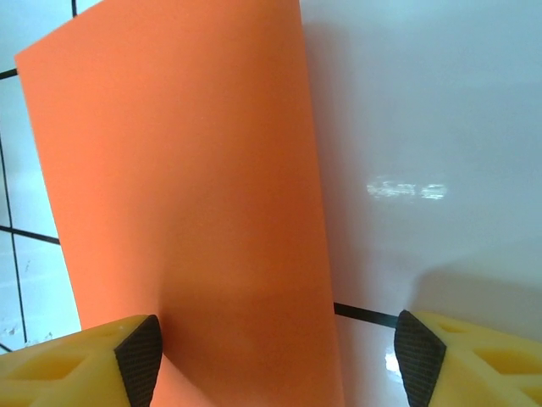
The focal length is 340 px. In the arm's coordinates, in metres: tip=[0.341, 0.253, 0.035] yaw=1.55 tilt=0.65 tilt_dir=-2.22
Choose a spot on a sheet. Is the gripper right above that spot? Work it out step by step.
Sheet: pixel (178, 170)
Spot straight below the gripper: (278, 330)
Error right in the image ≈ -0.020 m
Error up in the image ≈ 0.046 m
Image right, in the arm's axes = (cos(yaw), sin(yaw)) = (cos(1.55), sin(1.55)) = (0.021, 1.000)
Image up, in the arm's axes = (-sin(yaw), cos(yaw)) = (-1.000, 0.021)
Move = error right · image right + error up · image up = -0.020 · (0.021, 1.000) + 0.046 · (-1.000, 0.021) = (-0.046, -0.019) m
Goal = tip + move = (0.341, 0.253) + (-0.046, -0.019) = (0.295, 0.234) m
Length of the move = √((-0.046)² + (-0.019)²) = 0.050 m
Lined up (within 0.02 m)? 0.050 ≥ 0.02, so no
